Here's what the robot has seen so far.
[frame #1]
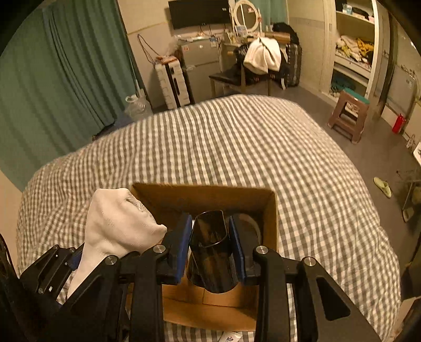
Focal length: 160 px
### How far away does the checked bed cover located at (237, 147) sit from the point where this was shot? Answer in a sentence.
Its depth is about 39.5 cm.

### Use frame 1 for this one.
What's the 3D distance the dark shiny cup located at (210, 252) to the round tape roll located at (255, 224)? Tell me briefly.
Approximately 17.9 cm.

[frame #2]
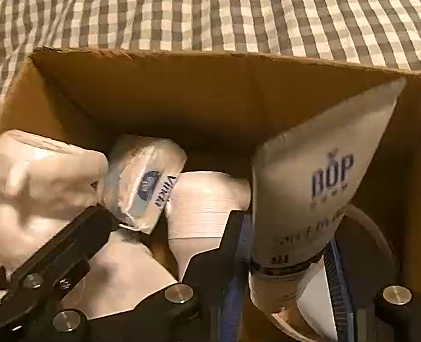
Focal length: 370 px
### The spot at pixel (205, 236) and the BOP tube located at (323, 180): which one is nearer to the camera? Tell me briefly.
The BOP tube located at (323, 180).

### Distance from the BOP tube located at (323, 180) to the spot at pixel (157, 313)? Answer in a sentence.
They're about 4.8 cm apart.

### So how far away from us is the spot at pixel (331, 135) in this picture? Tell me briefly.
7.1 cm or so.

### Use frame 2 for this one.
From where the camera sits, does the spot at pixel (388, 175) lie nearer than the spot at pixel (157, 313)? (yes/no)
no

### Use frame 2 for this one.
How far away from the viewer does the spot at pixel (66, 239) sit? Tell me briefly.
Maybe 12.7 cm.

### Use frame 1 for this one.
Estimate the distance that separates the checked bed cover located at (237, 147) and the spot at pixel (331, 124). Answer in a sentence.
The distance is about 159.0 cm.

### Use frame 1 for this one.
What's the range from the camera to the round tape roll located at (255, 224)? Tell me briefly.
About 25.1 cm.

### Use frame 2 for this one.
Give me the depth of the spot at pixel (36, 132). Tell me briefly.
20.3 cm from the camera.

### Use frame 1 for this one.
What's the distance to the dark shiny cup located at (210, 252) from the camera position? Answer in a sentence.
Its depth is about 9.3 cm.

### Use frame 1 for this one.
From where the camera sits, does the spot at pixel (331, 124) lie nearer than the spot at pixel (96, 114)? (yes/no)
yes

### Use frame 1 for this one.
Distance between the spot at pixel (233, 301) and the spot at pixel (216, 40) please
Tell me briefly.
Somewhere around 201.2 cm.

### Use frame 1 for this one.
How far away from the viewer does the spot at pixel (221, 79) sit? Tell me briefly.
Close to 126.9 cm.

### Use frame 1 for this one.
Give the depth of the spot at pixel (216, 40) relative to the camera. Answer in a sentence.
I'd estimate 131.1 cm.

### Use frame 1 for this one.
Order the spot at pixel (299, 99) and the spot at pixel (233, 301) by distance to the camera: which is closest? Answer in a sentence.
The spot at pixel (233, 301) is nearer.

